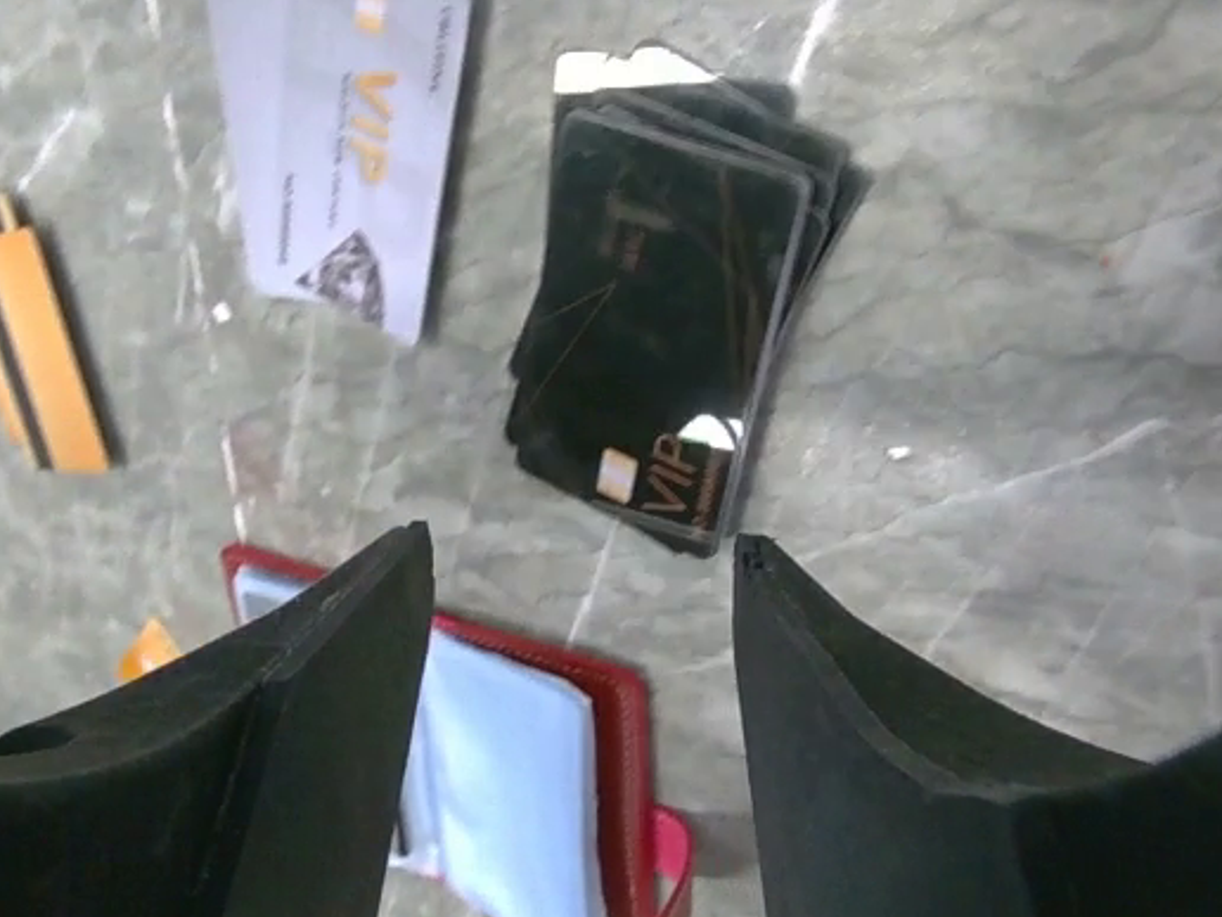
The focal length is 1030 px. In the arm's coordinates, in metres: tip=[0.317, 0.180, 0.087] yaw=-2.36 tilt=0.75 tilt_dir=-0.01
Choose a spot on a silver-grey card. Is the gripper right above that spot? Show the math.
Silver-grey card: at (339, 131)
Going straight down, the gripper lands at: (798, 401)
Offset right in the picture: about -0.118 m
Offset up in the picture: about 0.049 m
Picture right, in the arm's axes = (cos(yaw), sin(yaw)) = (cos(-2.36), sin(-2.36)) = (-0.710, -0.704)
Picture up, in the arm's axes = (-sin(yaw), cos(yaw)) = (0.704, -0.710)
Move = offset right * picture right + offset up * picture up = -0.118 * (-0.710, -0.704) + 0.049 * (0.704, -0.710) = (0.118, 0.048) m
New position = tip + move = (0.317, 0.180) + (0.118, 0.048) = (0.435, 0.228) m
Length of the move = sqrt(0.118^2 + 0.048^2) = 0.127 m
Lined up (within 0.02 m)? 0.127 >= 0.02, so no
